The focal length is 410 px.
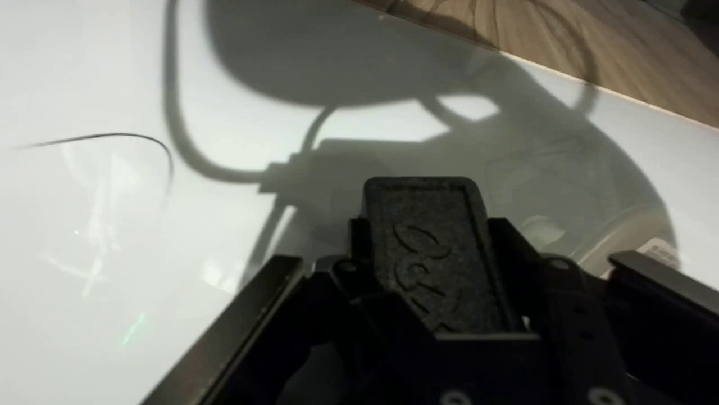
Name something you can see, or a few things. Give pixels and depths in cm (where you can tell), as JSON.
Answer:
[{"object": "curve", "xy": [118, 135]}, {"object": "eraser", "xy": [435, 259], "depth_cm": 14.7}]

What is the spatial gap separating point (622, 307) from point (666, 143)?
44.6 cm

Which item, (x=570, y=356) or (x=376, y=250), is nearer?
(x=570, y=356)

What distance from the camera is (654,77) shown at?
0.515m

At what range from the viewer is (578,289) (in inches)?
4.30

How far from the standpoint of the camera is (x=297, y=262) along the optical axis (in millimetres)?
121

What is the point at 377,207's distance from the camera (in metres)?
0.161

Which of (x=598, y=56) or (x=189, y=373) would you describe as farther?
(x=598, y=56)

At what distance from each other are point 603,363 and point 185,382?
3.13 inches

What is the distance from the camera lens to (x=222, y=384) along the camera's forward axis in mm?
79

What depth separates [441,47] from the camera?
46.0cm

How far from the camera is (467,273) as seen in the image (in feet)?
0.472

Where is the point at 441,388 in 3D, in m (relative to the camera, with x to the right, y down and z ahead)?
(0.014, 0.032, 0.070)

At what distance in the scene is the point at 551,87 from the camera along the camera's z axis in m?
0.468

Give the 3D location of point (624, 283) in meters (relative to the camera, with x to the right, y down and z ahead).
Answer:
(0.075, 0.023, 0.117)

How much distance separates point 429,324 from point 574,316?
0.047m

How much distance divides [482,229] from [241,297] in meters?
0.091

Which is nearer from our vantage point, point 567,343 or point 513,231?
point 567,343
